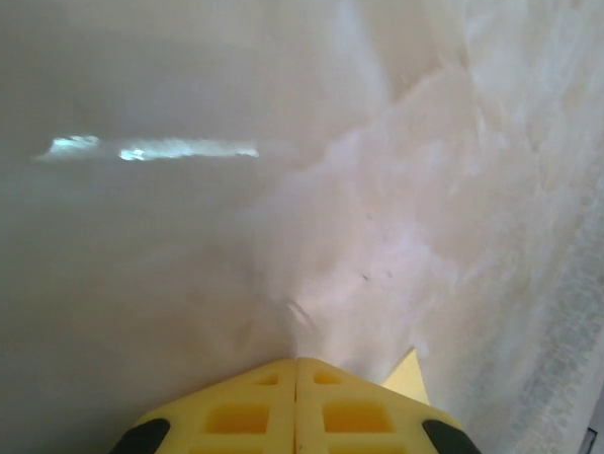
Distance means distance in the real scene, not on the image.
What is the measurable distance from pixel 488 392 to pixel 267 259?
0.18 meters

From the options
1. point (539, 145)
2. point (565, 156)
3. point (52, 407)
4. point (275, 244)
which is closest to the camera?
point (52, 407)

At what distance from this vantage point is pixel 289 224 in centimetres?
8.0

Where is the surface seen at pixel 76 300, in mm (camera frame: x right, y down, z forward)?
(-33, 11, 57)

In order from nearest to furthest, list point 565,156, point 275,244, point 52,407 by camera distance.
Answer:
point 52,407 < point 275,244 < point 565,156

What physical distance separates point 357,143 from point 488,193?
71 mm

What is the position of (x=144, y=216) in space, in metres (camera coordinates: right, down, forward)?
(-0.024, -0.002, 0.060)

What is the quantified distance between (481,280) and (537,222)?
0.05 metres

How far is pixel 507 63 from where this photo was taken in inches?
4.69

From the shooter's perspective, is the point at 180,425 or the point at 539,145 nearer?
the point at 180,425

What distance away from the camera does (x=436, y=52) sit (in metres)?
0.10

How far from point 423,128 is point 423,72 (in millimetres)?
13

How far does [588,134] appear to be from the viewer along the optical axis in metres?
0.19

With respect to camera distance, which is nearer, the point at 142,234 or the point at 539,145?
the point at 142,234

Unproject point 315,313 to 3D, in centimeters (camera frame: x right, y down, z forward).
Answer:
(0.3, 2.0, 9.3)

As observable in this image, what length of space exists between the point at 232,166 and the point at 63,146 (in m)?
0.03

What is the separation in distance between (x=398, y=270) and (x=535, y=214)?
9.6cm

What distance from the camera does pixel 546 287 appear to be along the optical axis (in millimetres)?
215

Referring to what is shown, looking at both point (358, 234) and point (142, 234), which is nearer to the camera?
point (142, 234)

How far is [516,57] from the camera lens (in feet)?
0.40

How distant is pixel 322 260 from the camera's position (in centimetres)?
9.0

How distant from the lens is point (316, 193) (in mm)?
83

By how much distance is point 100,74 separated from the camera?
0.168ft
